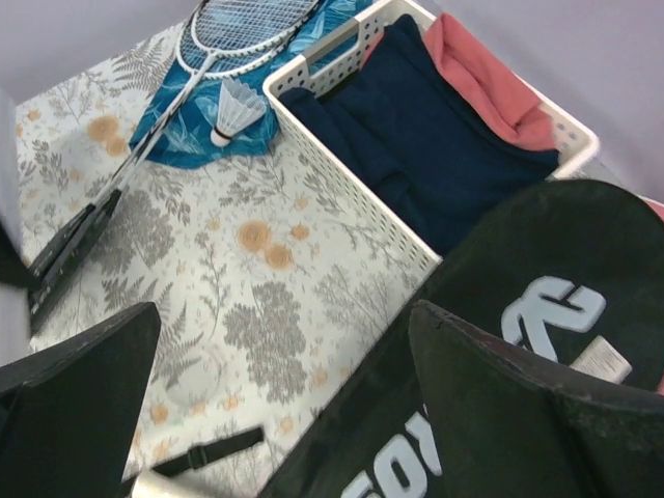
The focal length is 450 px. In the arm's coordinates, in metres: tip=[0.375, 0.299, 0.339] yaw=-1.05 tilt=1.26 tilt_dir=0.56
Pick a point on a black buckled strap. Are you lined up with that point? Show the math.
Black buckled strap: at (217, 450)
Where the gripper would land if lowered vertically: (327, 394)
Offset right in the picture ~ -0.112 m
Offset up in the picture ~ -0.052 m
Picture right, in the arm's axes = (cos(yaw), sin(yaw)) = (cos(-1.05), sin(-1.05)) = (0.498, -0.867)
Picture up, in the arm's axes = (-sin(yaw), cos(yaw)) = (0.867, 0.498)
Move = offset right * picture right + offset up * picture up = -0.112 * (0.498, -0.867) + (-0.052) * (0.867, 0.498) = (-0.101, 0.071) m
Target = tip + move = (0.375, 0.299) + (-0.101, 0.071) = (0.274, 0.370) m
Length of the move = sqrt((-0.101)**2 + 0.071**2) = 0.123 m
Lined up (within 0.02 m)? 0.123 >= 0.02, so no
